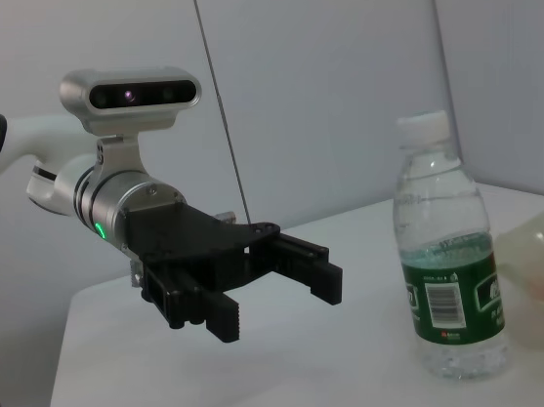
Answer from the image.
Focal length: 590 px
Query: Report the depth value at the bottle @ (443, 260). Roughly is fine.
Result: 38 centimeters
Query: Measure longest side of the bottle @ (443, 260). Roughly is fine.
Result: 17 centimeters
